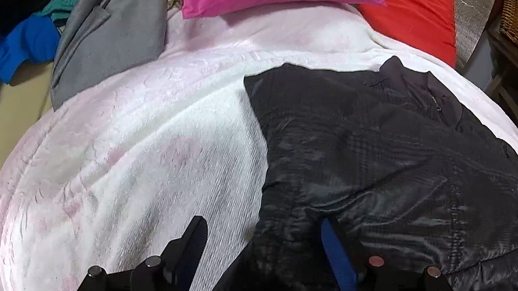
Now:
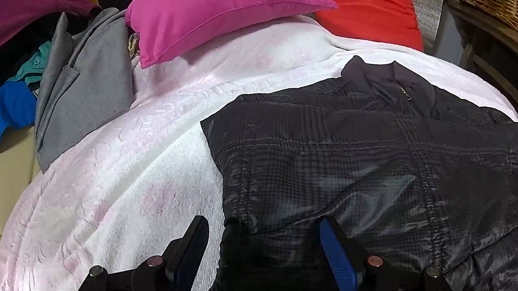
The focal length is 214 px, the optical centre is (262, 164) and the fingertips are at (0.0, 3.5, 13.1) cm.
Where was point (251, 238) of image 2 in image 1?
[297, 209]
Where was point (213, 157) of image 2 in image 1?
[258, 116]
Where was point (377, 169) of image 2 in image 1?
[416, 163]
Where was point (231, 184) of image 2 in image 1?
[284, 147]
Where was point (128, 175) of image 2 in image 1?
[152, 121]
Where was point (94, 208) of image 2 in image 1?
[109, 151]
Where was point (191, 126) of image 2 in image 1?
[225, 85]
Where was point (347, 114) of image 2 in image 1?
[392, 107]
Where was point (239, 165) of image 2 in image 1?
[295, 130]
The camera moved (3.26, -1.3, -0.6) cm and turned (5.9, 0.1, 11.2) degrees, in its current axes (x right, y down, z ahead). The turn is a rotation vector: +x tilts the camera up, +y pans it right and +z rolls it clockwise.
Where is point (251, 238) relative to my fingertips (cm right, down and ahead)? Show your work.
In image 1: (297, 209)
Lens distortion: small
Corrected for the turn = (297, 209) rotated by (-5.9, -0.1, -11.2) degrees = (308, 225)
Disparity in x = 308 - 251 = 57 px
Pixels from centre = 308 - 262 = 46 px
Depth = (focal length * move right - pixels from centre * move ahead) / disparity = (214 * 3.26 - 46 * (-0.6)) / 57 = (697.64 - (-27.6)) / 57 = 725.24 / 57 = 12.7 cm
Right of the camera ≈ -0.7 cm
Down from the camera ≈ 4.6 cm
Offset = (right, down, depth) - fingertips = (-0.7, 4.6, 12.7) - (0.0, 3.5, 13.1) = (-0.7, 1.1, -0.4) cm
Between the fingers? yes
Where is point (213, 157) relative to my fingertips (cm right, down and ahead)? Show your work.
In image 1: (258, 116)
Lens distortion: small
Corrected for the turn = (258, 116) rotated by (-5.9, -0.1, -11.2) degrees = (251, 140)
Disparity in x = 251 - 213 = 38 px
Pixels from centre = 251 - 262 = -11 px
Depth = (focal length * move right - pixels from centre * move ahead) / disparity = (214 * 3.26 - (-11) * (-0.6)) / 38 = (697.64 - 6.6) / 38 = 691.04 / 38 = 18.2 cm
Right of the camera = (x - centre x) * depth / focal length = (213 - 262) * 18.2 / 214 = -4.2 cm
Down from the camera = (y - centre y) * depth / focal length = (157 - 164) * 18.2 / 214 = -0.6 cm
Offset = (right, down, depth) - fingertips = (-4.2, -0.6, 18.2) - (0.0, 3.5, 13.1) = (-4.2, -4.1, 5.1) cm
Between the fingers? no
